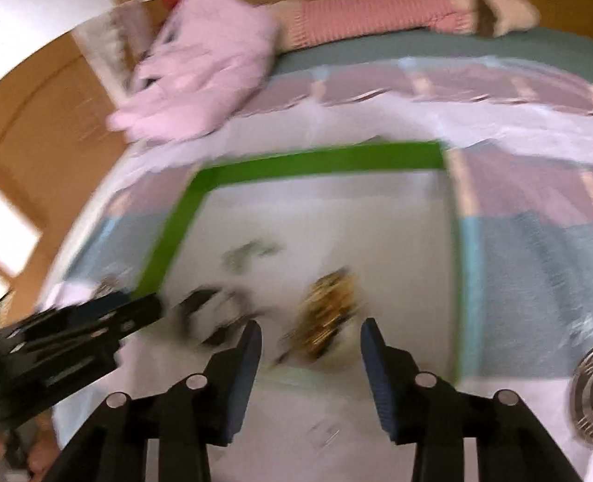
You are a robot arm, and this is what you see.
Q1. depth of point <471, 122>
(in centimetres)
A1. 32.7 cm

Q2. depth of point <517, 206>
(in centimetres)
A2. 22.3 cm

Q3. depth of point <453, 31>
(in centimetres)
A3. 59.8 cm

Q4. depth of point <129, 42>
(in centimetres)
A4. 62.4 cm

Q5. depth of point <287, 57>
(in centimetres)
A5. 78.2 cm

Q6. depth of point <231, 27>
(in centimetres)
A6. 61.1 cm

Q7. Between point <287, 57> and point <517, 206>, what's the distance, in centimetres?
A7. 82.5 cm

